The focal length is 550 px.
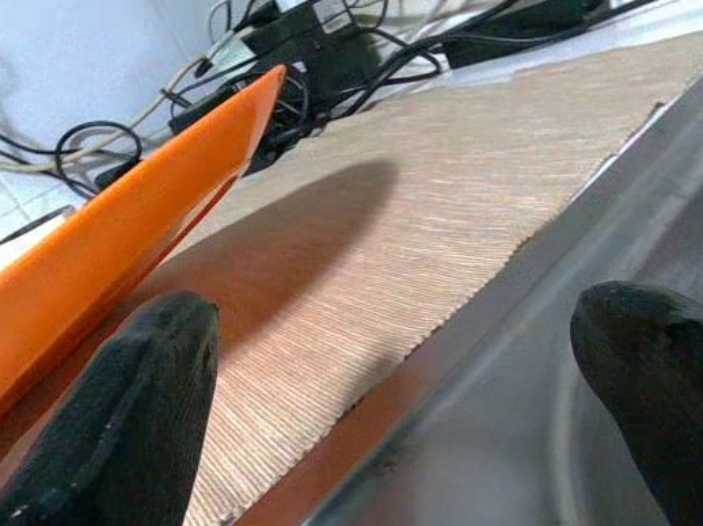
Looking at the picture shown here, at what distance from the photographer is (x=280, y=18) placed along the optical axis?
0.592 metres

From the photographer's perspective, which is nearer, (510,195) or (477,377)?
(477,377)

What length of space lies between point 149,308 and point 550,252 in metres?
0.136

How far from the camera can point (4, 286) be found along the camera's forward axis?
0.431 ft

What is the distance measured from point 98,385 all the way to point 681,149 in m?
0.213

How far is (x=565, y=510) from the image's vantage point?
11.7 cm

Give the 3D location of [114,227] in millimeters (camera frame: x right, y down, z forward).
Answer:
(-64, -10, 148)

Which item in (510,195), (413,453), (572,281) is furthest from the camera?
(510,195)

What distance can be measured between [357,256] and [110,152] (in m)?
0.548

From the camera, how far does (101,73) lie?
672 mm

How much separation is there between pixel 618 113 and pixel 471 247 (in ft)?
0.359

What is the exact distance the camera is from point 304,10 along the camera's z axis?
589mm

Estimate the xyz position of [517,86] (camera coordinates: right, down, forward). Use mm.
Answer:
(111, -118, 362)

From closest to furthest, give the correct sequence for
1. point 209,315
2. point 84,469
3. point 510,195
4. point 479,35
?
point 84,469 → point 209,315 → point 510,195 → point 479,35

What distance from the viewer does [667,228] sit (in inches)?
7.03

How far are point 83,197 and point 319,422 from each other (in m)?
0.594

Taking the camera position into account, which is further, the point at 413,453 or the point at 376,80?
the point at 376,80

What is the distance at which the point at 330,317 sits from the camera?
21.0 centimetres

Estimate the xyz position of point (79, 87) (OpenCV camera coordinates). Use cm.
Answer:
(-32.8, -21.2, 66.3)

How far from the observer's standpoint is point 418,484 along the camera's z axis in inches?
4.99

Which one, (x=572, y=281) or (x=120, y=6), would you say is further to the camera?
(x=120, y=6)

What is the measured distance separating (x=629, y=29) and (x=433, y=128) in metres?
0.148

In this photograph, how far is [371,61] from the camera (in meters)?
0.636
